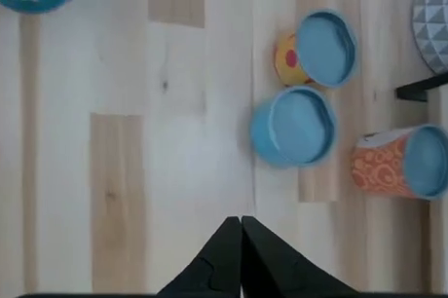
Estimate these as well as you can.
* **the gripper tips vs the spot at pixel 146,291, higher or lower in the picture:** higher
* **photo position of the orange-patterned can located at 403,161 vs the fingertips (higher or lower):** higher
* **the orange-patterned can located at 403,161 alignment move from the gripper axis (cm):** right by 15, down by 2
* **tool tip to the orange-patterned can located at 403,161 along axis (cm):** 15
